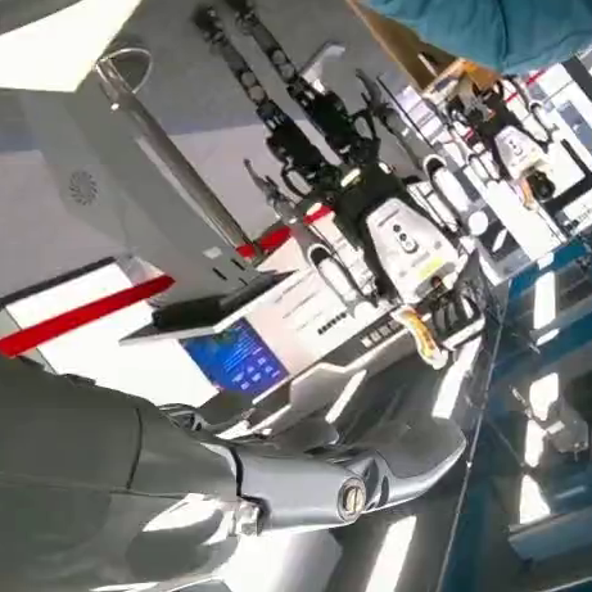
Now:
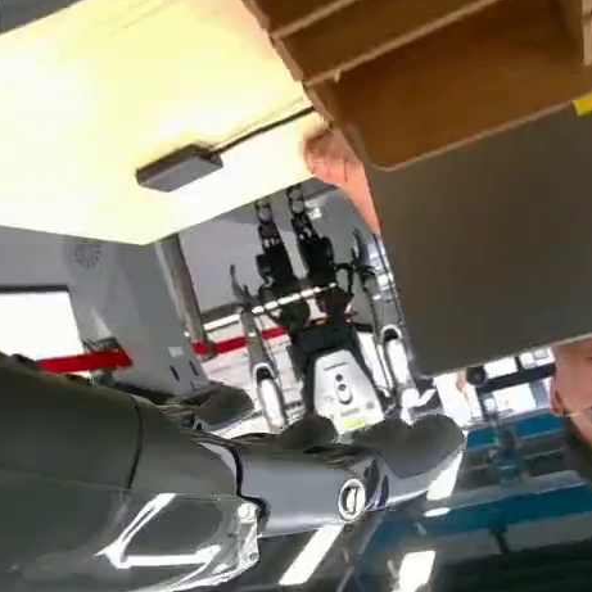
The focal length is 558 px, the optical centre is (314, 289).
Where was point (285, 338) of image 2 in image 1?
[330, 214]
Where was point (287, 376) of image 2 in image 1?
[344, 249]
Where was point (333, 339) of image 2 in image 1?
[376, 192]
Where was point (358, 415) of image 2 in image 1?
[430, 259]
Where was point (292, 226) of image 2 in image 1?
[290, 96]
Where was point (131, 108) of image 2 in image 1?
out of view
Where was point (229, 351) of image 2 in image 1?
[275, 244]
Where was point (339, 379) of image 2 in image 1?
[397, 230]
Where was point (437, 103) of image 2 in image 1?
out of view
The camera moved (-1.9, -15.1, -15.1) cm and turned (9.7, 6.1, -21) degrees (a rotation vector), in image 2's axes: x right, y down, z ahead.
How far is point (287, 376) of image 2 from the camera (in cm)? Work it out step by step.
Match in image 1: (344, 249)
Lens distortion: small
With the camera's turn undone = (344, 249) rotated by (-9.7, -6.1, 21) degrees = (281, 344)
Disparity in y = 344 − 376 = -32 px
Pixels from centre = 344 − 289 = 55 px
Depth = (focal length × move down − pixels from centre × move ahead) / disparity = (558 × (-15.1) − 55 × (-15.1)) / (-32) = (-8425.8 − (-830.5)) / (-32) = -7595.3 / (-32) = 237.4 cm
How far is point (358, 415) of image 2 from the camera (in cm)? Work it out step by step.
Match in image 1: (430, 259)
Lens distortion: small
With the camera's turn undone = (430, 259) rotated by (-9.7, -6.1, 21) degrees = (357, 384)
Disparity in y = 384 − 415 = -31 px
Pixels from centre = 384 − 289 = 95 px
Depth = (focal length × move down − pixels from centre × move ahead) / disparity = (558 × (-15.1) − 95 × (-15.1)) / (-31) = (-8425.8 − (-1434.5)) / (-31) = -6991.3 / (-31) = 225.5 cm
